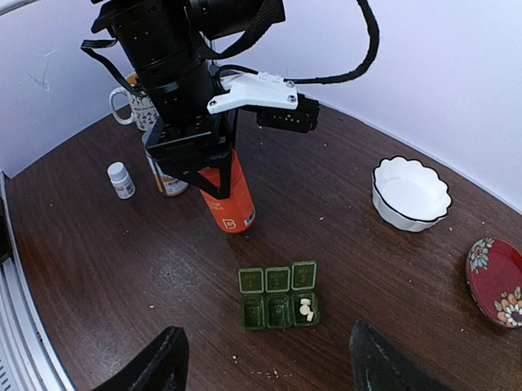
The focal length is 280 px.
Which way should the red plate at (493, 262) slide to reach the nearer side edge of the photo, left or right?
a. left
b. right
Answer:
b
From the camera's view, which side of the cap at (117, 171) should I push, right or left, to slide it away from the orange bottle at (234, 212)?
a. left
b. right
Answer:
b
